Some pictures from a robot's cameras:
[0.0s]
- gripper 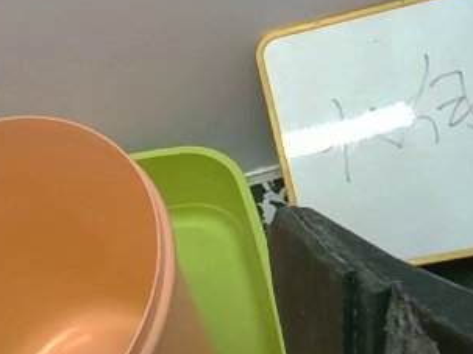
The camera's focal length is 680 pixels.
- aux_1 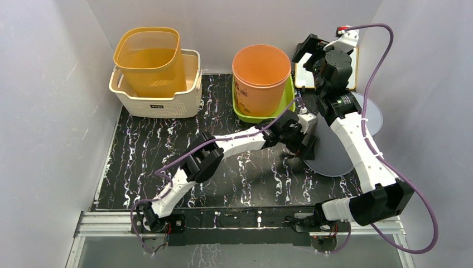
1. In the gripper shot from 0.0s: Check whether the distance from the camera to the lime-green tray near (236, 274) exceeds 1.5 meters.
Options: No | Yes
No
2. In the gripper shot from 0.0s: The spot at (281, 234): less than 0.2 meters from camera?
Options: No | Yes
Yes
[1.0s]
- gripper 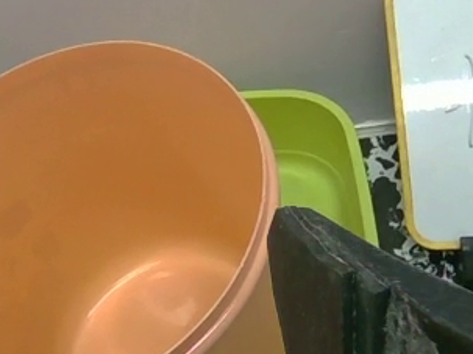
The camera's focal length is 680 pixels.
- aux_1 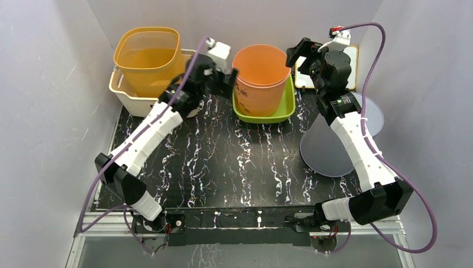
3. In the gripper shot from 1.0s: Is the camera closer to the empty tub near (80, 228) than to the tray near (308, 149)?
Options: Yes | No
Yes
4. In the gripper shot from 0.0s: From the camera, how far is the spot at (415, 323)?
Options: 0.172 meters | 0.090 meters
0.090 meters
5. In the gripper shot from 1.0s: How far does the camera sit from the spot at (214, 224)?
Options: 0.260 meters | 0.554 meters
0.554 meters
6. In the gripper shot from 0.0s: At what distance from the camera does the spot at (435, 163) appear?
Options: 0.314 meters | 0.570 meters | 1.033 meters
0.570 meters
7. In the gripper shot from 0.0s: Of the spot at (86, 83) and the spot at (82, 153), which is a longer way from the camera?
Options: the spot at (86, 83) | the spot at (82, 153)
the spot at (86, 83)
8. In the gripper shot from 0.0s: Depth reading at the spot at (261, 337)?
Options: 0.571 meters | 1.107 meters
0.571 meters
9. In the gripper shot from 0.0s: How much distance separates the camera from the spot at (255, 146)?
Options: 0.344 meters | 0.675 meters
0.675 meters
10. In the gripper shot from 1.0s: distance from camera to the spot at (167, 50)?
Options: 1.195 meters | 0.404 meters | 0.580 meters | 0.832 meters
0.404 meters
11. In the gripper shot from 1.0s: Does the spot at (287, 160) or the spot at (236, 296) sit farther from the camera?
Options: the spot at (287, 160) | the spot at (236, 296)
the spot at (287, 160)
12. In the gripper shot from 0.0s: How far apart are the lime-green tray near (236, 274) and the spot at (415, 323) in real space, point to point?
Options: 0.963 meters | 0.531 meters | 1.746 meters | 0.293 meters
0.531 meters
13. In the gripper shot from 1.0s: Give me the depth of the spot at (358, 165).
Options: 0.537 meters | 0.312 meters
0.537 meters
